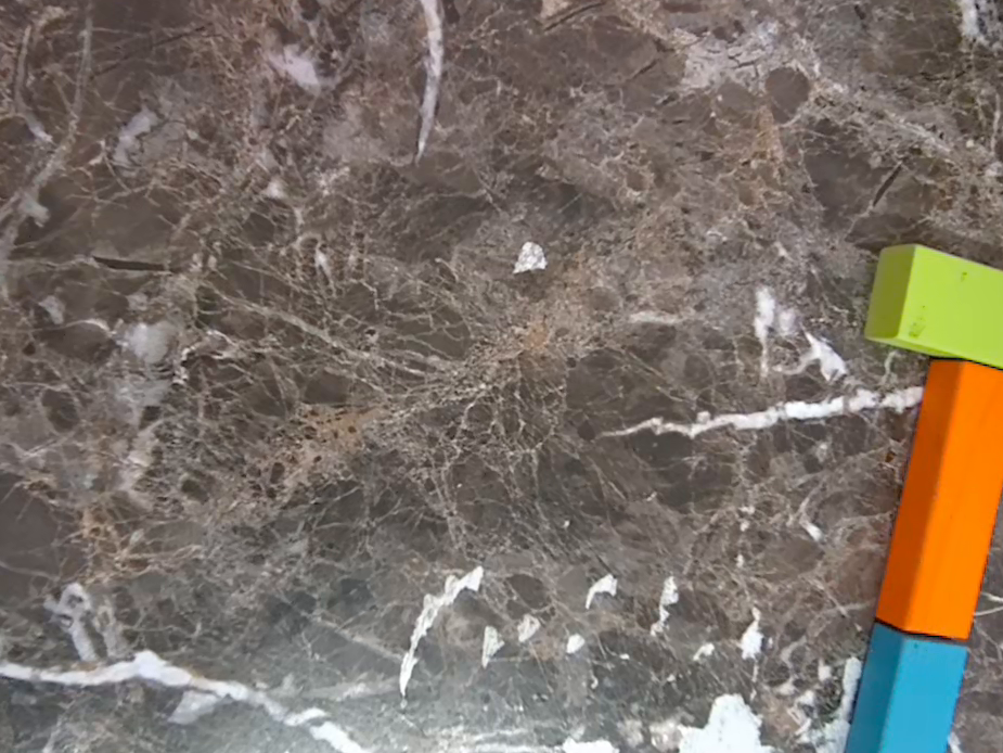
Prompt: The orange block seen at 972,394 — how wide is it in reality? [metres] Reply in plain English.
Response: It's about 0.033 meters across.

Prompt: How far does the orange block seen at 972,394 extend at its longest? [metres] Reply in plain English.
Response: Probably 0.090 meters.

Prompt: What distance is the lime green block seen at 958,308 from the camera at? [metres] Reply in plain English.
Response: That's 0.246 meters.

